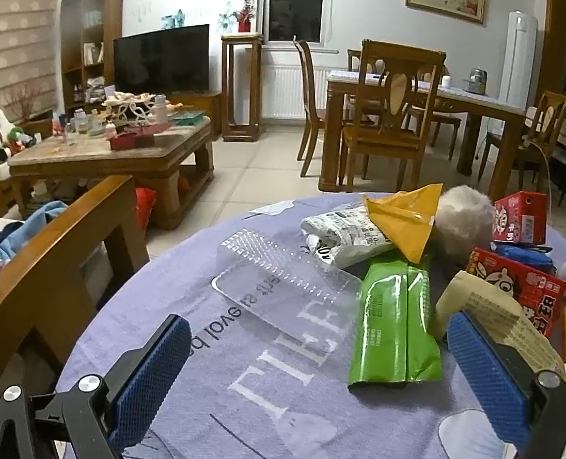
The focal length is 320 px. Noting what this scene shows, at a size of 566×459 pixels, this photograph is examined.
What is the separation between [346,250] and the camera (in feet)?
0.829

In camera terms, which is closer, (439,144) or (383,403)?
(383,403)

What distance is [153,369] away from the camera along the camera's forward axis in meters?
0.082

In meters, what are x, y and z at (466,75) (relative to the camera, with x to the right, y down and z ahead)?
(2.163, -1.895, 3.076)

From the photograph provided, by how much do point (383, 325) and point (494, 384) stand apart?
13.7 centimetres

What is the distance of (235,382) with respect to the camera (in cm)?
19.1

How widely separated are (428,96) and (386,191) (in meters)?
0.923

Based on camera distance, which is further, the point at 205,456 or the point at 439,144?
the point at 439,144

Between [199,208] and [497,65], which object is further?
[497,65]

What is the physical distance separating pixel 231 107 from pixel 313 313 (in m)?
3.468

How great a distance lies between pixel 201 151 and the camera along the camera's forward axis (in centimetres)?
234.0

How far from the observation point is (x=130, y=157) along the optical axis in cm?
161.5

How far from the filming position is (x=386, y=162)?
2.722 metres

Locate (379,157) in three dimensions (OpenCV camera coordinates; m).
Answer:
(0.871, -0.663, 2.787)

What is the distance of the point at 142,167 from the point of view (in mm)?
1645

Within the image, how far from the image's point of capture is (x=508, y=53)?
8.531ft

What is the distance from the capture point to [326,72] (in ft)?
11.091

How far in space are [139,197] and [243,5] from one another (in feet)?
9.124

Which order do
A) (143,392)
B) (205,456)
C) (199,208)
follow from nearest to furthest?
1. (143,392)
2. (205,456)
3. (199,208)

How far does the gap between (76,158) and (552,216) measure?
3633 millimetres

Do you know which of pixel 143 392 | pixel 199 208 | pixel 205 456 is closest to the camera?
pixel 143 392

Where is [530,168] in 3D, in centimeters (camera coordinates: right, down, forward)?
(248.0, -63.3, 249.6)

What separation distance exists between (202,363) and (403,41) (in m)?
3.919
